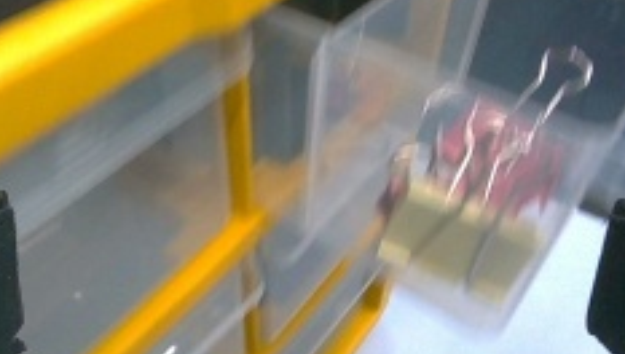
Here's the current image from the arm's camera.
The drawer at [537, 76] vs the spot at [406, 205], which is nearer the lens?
The spot at [406, 205]
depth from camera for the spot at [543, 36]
234mm
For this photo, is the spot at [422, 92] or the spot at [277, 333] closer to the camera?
The spot at [422, 92]
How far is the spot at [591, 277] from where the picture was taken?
467mm
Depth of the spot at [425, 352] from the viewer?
408mm
